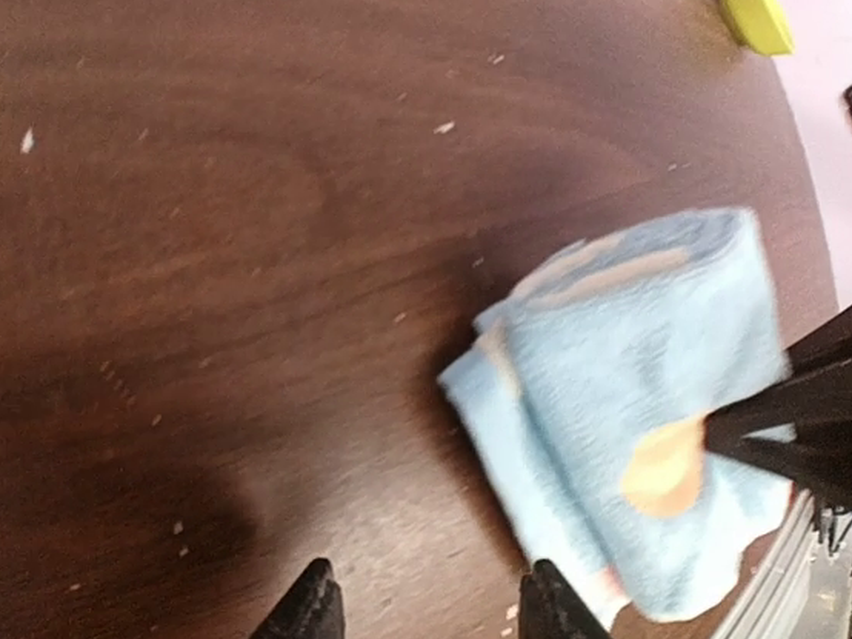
Question: Alignment to the light blue spotted towel at <640, 330>, two components please: lateral and vertical. [centimeters] Round it. Reply in plain English.
Answer: It needs 5 cm right and 3 cm up.

Question: How far ahead, along the approach direction, is the light blue spotted towel at <640, 330> from the gripper fingers, in centimeters? Round it. Reply in plain English.
Answer: About 5 cm, forward only.

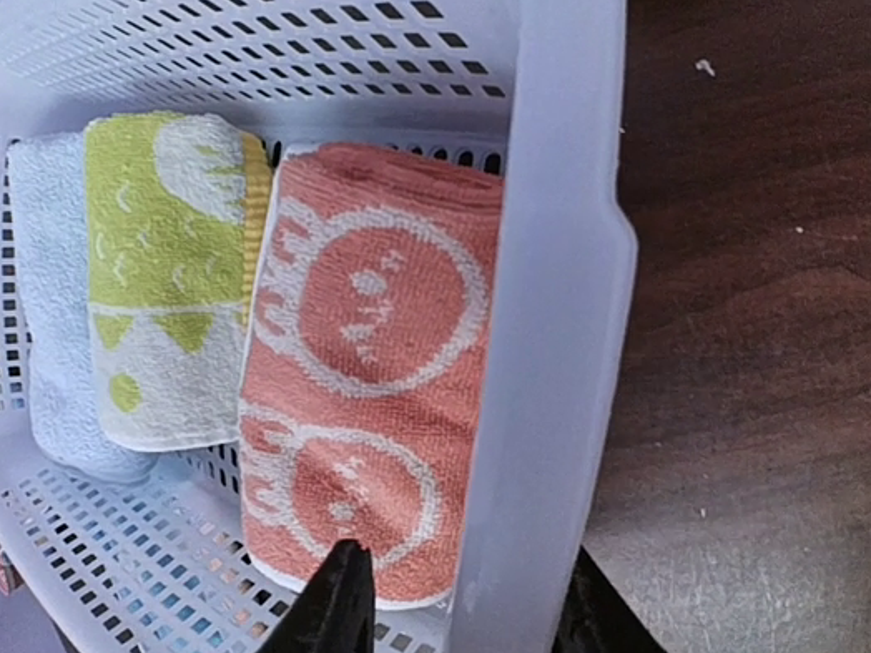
Question: Alignment to the light blue towel at <45, 165>, two components please: lateral and vertical. [centimeters] Round it. Reply in plain English.
Answer: It needs 19 cm left and 4 cm up.

Question: How far ahead, along the approach direction, is the light blue towel at <45, 165> from the gripper fingers, in centimeters? Round it. Reply in plain English.
Answer: About 15 cm, forward only.

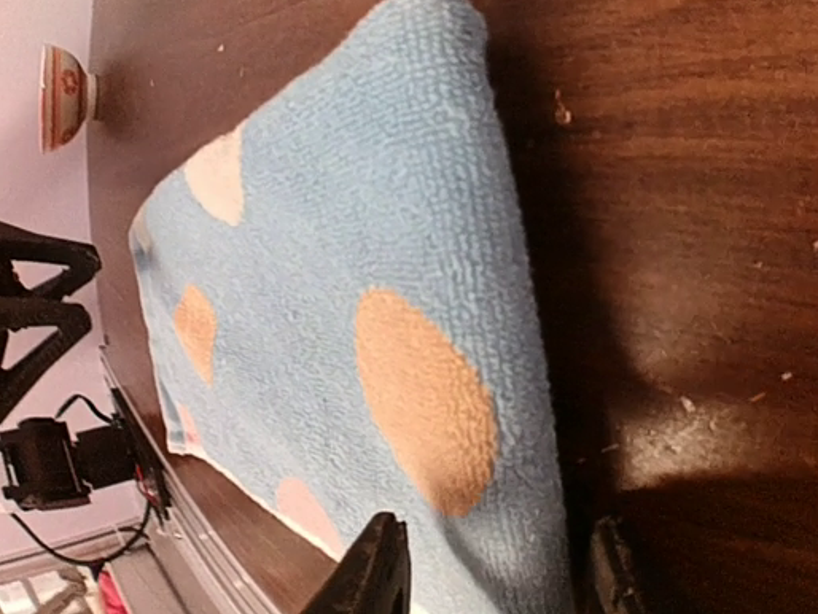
Question: Alignment to the light blue spotted towel at <333, 274>, two components please: lateral and vertical. [centimeters] Round it. Reply in plain English.
Answer: It needs 4 cm left and 4 cm up.

Question: How far ahead, along the approach direction, is the light blue spotted towel at <333, 274> from the gripper fingers, in centimeters? Round it. Reply in plain English.
Answer: About 4 cm, forward only.

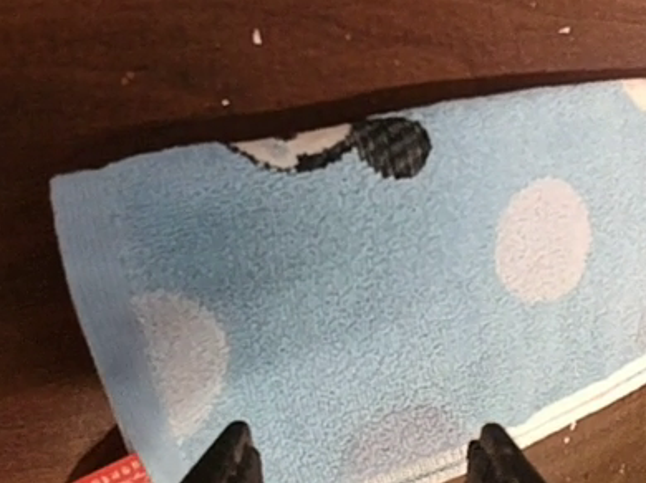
Question: How far ahead, along the approach direction, is the light blue spotted cloth towel at <375, 286> from the gripper fingers, in centimeters? Round it. Reply in plain English.
Answer: About 7 cm, forward only.

